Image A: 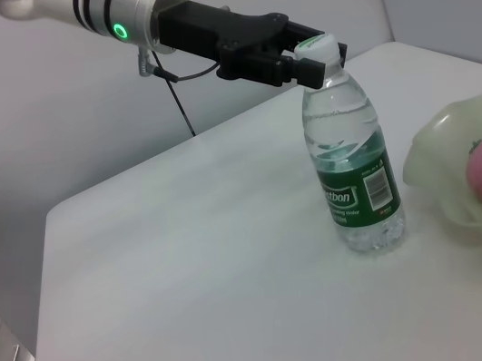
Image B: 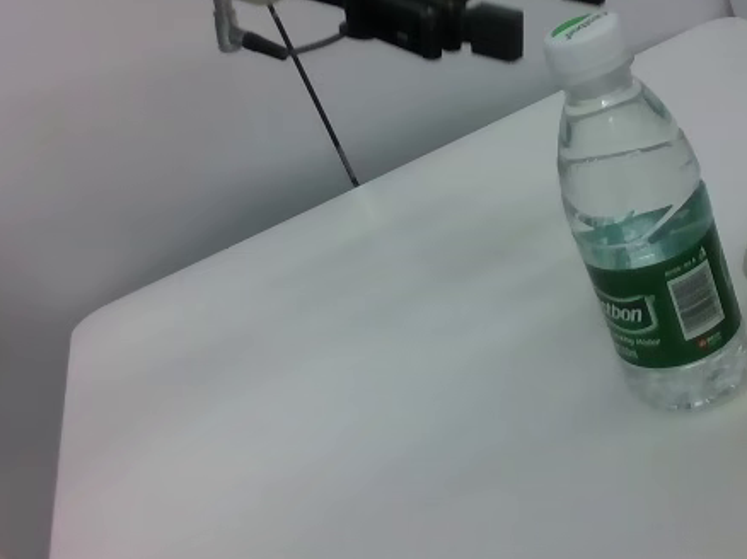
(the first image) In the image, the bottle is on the right.
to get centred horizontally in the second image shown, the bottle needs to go left.
